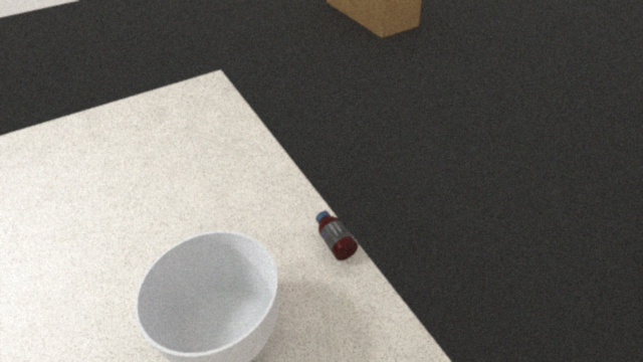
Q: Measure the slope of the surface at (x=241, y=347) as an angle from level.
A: 87 deg.
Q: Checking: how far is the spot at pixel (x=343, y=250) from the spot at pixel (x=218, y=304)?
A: 10 in.
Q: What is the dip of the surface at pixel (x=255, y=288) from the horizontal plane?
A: 68 deg.
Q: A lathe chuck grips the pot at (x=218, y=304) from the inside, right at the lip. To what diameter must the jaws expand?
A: 8 in.
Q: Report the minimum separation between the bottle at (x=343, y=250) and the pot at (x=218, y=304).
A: 5 in.
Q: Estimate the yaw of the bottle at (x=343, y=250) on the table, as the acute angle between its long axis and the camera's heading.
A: 25 deg.
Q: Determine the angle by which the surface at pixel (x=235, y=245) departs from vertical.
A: 5 deg.
